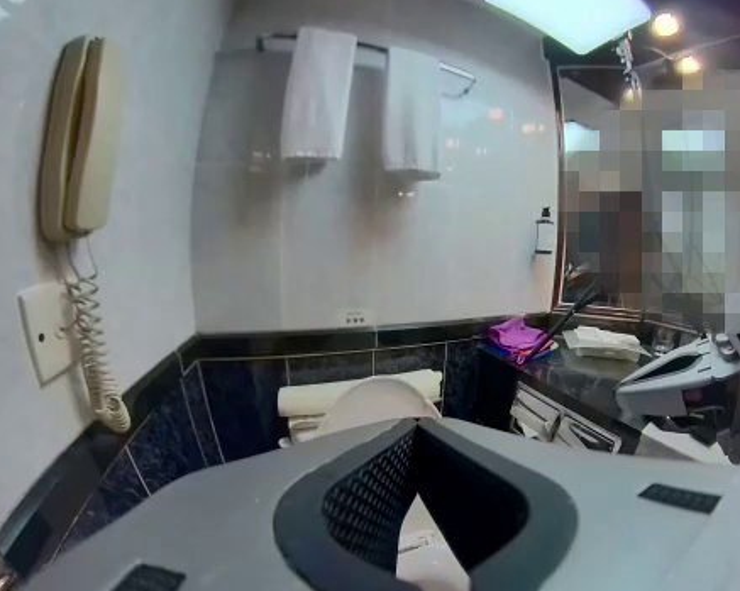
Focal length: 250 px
[request] Find the depth of the lid seen at (370,402). Measure in cm.
[reply] 52.1 centimeters
[request] Can you tell how far the surface at (373,320) is from the camera? Measure in cm.
[reply] 69.5 centimeters
[request] Can you measure the lid seen at (370,402) to the surface at (596,107)? Measure in cm.
[reply] 161.2 centimeters
[request] Range to the surface at (617,202)? Measure in cm.
[reply] 85.8 centimeters
[request] What's the spatial distance between the surface at (617,202) and the surface at (224,205)? Measure in cm.
[reply] 159.1 centimeters
